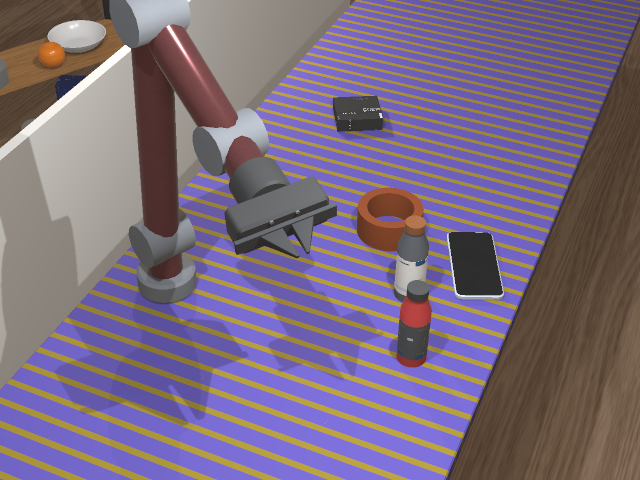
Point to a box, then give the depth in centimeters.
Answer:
(357, 113), 187.8 centimeters

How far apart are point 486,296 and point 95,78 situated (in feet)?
2.467

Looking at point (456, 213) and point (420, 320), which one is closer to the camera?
point (420, 320)

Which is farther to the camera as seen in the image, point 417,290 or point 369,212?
point 369,212

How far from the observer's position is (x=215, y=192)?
173.0 centimetres

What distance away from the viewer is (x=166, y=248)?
4.784 feet

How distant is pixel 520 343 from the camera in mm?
2409

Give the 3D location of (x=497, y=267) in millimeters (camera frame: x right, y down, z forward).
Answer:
(277, 43, 1577)

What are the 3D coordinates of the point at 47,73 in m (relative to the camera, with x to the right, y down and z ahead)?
(-0.742, -0.453, 2.754)

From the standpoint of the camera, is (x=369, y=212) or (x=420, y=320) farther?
(x=369, y=212)

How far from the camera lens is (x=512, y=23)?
221.5 centimetres

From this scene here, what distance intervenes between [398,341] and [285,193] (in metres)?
0.321

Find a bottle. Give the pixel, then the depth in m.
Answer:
(414, 325), 1.370 m

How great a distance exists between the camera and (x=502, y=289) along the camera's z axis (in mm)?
1539

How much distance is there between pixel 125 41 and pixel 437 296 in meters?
0.611

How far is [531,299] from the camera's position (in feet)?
8.292

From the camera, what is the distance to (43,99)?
126.53 inches

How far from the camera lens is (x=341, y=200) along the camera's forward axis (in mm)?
1718

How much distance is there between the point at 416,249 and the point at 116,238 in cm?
70.4
